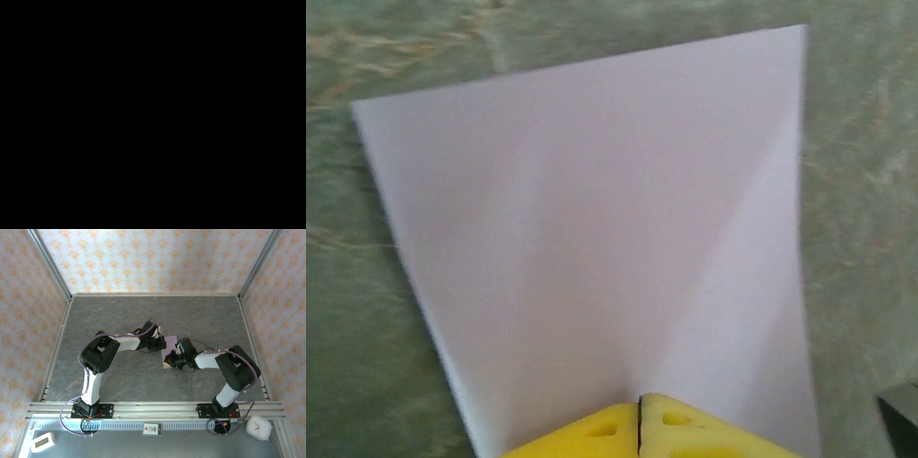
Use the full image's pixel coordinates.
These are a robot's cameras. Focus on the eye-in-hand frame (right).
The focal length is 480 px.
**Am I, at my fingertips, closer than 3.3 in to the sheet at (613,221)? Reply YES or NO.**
YES

